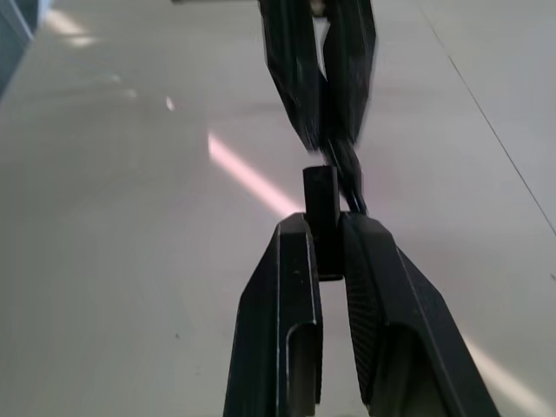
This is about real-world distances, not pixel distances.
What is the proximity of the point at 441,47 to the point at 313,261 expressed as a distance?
1.342 feet

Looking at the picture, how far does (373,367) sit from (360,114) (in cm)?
8.0

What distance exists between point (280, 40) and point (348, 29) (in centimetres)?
2.4

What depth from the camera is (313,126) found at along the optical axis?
110mm

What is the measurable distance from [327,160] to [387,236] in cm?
4.4

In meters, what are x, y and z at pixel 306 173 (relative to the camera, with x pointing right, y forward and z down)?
(0.009, 0.100, -0.010)

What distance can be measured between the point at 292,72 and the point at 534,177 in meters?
0.284

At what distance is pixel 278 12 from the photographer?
0.106 metres

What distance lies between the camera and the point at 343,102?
11.3 centimetres

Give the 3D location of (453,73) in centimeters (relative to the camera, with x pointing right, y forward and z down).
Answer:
(19.1, 35.9, -14.2)

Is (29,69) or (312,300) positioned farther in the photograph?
(29,69)

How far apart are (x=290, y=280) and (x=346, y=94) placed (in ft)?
0.233

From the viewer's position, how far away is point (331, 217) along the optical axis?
9.7 cm

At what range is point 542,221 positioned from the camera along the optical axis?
0.262 metres

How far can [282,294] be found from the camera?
0.064m

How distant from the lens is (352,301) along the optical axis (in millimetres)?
79

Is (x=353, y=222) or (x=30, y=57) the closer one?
(x=353, y=222)

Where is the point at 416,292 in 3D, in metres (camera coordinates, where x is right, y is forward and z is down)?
(0.027, 0.064, 0.016)

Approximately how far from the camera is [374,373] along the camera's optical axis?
0.064 meters

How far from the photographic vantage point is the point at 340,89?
11.2 centimetres

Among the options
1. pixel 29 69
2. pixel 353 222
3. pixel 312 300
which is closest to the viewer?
pixel 312 300

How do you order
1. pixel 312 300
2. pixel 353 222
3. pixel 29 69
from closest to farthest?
pixel 312 300, pixel 353 222, pixel 29 69

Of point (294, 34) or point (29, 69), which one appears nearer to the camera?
point (294, 34)
